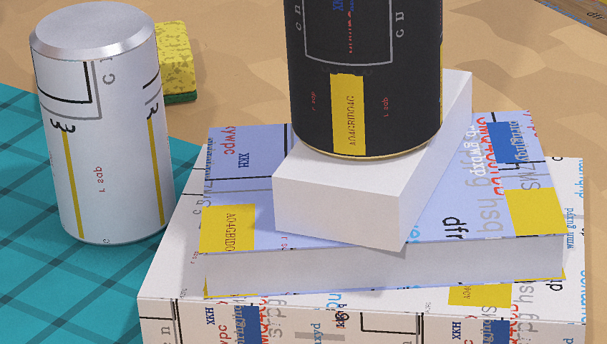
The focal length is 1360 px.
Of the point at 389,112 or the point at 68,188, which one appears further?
the point at 68,188

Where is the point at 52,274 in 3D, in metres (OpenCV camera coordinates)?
(-0.136, 0.055, 0.733)

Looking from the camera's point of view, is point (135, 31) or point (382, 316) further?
point (135, 31)

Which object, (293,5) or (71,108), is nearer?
(293,5)

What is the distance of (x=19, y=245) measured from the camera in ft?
2.489

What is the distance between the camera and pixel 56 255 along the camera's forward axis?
29.46 inches

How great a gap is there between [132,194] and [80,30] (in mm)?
93

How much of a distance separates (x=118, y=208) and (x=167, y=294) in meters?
0.092

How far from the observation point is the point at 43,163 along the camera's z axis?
2.736ft

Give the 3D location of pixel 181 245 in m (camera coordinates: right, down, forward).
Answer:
(-0.062, 0.038, 0.695)

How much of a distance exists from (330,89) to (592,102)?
0.982 feet

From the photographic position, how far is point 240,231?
25.73 inches

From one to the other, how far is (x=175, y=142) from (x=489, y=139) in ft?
0.726

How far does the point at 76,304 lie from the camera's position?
70.9 centimetres

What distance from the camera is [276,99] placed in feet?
2.922

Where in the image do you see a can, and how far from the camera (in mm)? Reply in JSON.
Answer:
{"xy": [104, 122], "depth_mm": 706}

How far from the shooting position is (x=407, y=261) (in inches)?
25.45

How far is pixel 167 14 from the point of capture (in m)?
1.012
